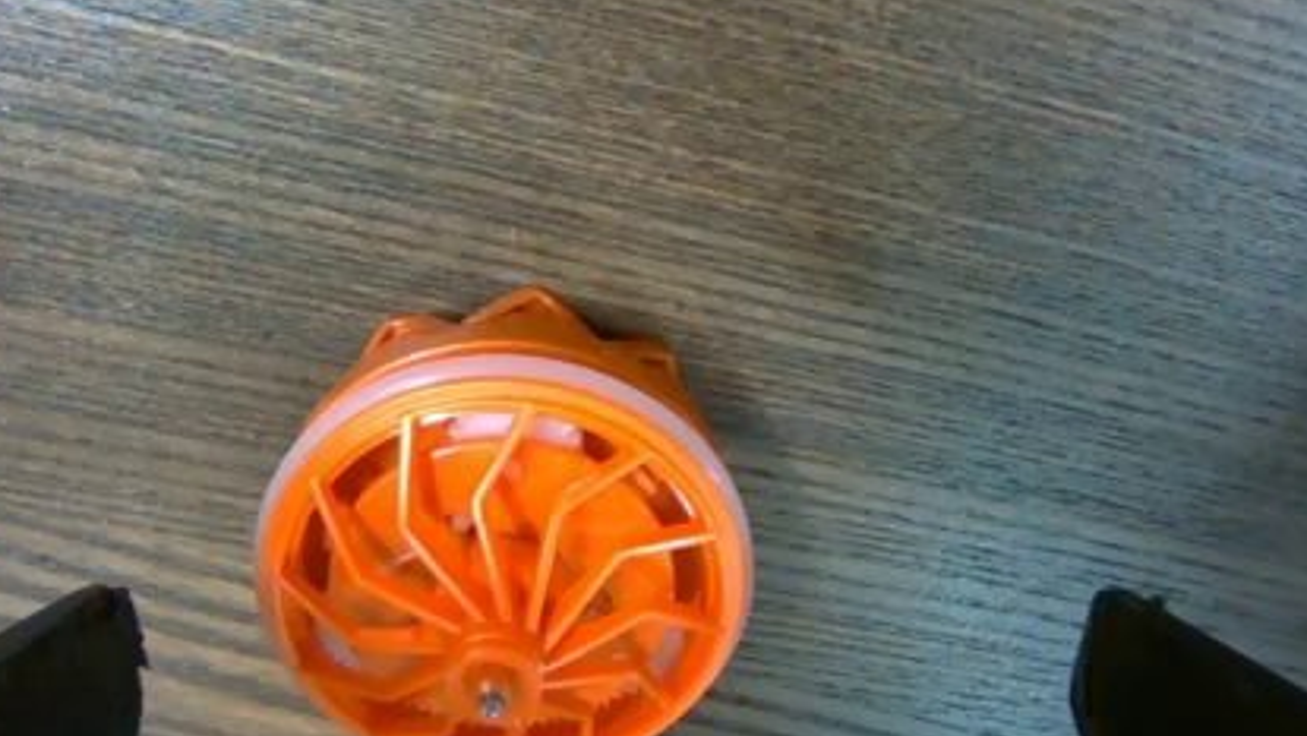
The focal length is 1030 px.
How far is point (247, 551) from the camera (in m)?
0.131
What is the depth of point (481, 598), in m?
0.098
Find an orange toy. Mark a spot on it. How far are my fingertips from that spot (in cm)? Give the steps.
Where the fingertips would meet: pixel (605, 641), depth ≈ 9.5 cm
Orange toy: pixel (503, 541), depth ≈ 10.1 cm
Forward = object depth - fingertip depth = 10.1 - 9.5 = 0.6 cm
Right of the fingertips ≈ -1.0 cm
Down from the fingertips ≈ -0.8 cm
Distance = sqrt(forward^2 + right^2 + down^2) = sqrt(0.6^2 + (-1.0)^2 + (-0.8)^2) = 1.4 cm
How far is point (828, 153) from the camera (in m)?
0.115
